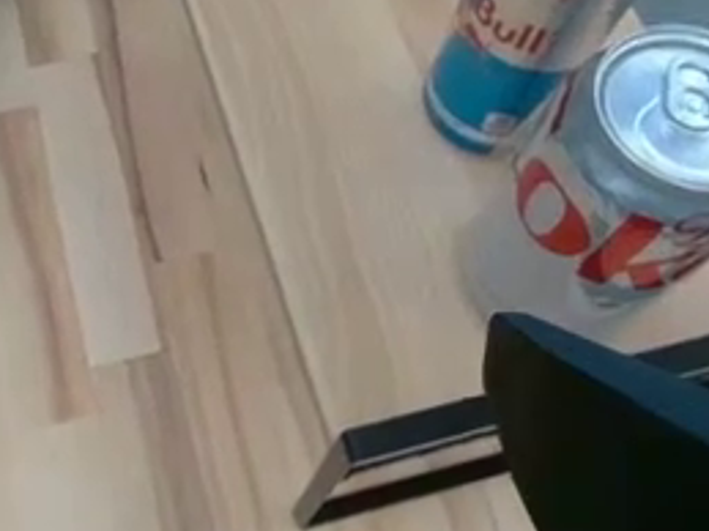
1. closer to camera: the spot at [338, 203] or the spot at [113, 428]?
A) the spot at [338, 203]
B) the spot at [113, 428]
A
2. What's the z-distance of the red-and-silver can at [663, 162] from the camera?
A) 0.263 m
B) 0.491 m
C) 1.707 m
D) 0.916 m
A
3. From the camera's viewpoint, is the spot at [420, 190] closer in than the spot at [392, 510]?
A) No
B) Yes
B
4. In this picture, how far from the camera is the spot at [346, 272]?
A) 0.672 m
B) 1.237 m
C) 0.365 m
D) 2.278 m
C
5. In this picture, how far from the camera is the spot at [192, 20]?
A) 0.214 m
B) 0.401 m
B
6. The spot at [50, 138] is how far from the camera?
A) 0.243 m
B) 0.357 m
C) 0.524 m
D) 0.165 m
C
